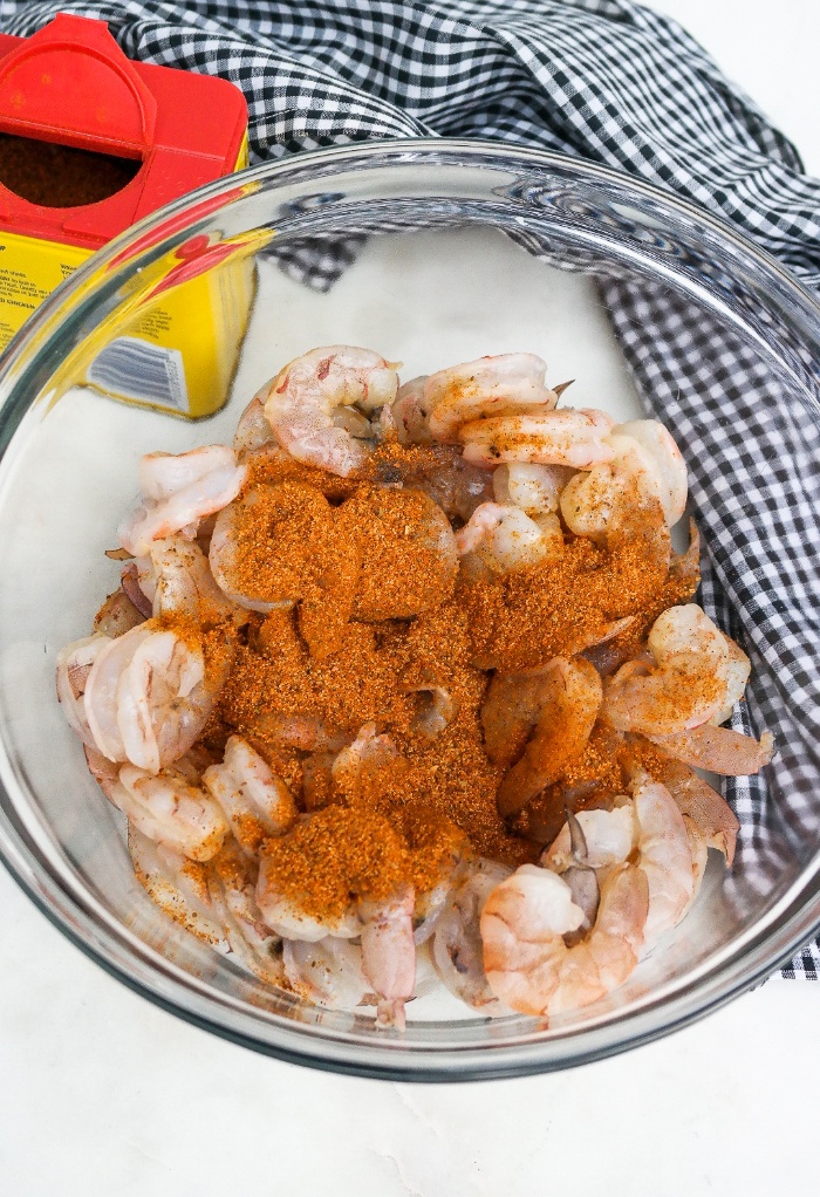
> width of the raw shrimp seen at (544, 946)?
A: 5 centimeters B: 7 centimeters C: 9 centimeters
A
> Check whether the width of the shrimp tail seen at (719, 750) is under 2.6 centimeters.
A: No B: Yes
B
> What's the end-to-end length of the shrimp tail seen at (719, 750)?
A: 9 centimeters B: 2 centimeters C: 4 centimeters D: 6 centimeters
C
